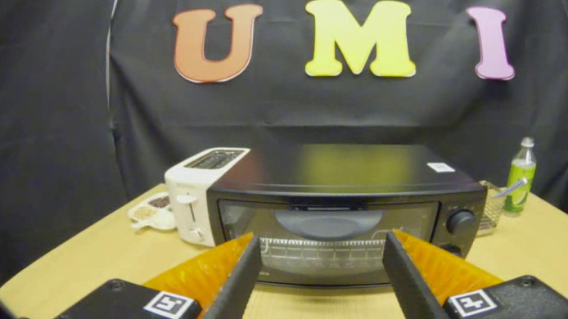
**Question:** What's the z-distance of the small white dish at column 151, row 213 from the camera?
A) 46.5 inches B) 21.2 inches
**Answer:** B) 21.2 inches

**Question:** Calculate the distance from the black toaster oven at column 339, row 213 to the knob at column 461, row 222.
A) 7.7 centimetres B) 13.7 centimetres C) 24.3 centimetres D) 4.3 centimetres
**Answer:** B) 13.7 centimetres

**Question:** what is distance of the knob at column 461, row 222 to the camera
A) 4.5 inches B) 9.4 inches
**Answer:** B) 9.4 inches

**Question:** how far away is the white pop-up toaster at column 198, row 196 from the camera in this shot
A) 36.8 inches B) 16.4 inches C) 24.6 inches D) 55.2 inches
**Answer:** B) 16.4 inches

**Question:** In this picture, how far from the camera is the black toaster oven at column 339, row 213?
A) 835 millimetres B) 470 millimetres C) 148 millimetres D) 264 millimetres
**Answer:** D) 264 millimetres

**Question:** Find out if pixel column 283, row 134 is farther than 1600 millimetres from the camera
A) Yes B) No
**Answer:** B) No

